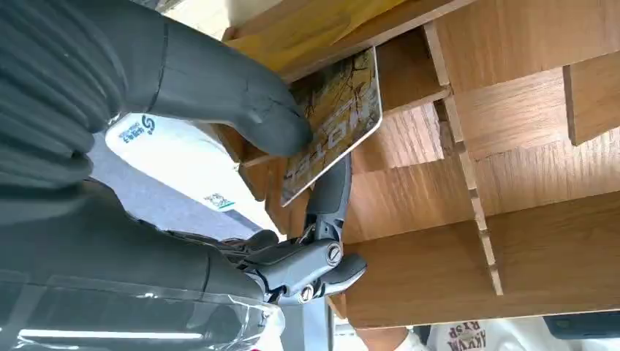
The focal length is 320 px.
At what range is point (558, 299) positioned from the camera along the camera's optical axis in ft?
0.598

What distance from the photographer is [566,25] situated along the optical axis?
5.12 inches

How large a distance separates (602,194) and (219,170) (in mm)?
270

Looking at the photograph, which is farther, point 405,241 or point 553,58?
point 405,241

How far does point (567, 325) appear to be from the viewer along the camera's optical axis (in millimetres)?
356

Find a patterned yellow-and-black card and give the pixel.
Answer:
(335, 121)

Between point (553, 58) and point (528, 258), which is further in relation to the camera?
point (528, 258)

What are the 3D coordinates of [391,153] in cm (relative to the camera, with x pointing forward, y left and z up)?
(18.6, -4.8, 1.4)

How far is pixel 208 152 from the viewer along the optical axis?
244mm

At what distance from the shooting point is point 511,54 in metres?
0.140

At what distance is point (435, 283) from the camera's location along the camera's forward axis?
218mm

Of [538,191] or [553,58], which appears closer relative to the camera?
[553,58]

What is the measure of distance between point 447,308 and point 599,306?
0.256 feet

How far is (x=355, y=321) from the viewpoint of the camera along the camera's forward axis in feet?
0.754

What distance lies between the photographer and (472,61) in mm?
145

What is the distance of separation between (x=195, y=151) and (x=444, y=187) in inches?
7.22

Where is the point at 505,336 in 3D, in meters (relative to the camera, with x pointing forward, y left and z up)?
(0.667, -0.416, -0.337)

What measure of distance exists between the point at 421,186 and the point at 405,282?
71mm
